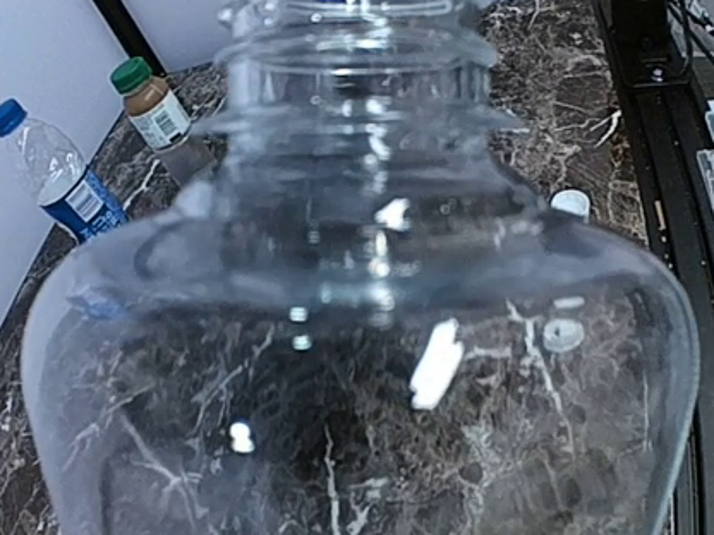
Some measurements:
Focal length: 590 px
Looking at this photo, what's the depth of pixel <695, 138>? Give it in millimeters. Approximately 458 millimeters
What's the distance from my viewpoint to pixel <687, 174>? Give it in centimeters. Approximately 44.3 centimeters
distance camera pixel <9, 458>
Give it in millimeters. Approximately 495 millimeters
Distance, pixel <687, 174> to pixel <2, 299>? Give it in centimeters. Approximately 78.6 centimeters
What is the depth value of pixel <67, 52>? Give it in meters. Approximately 0.799 meters
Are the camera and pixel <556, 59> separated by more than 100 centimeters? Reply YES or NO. NO
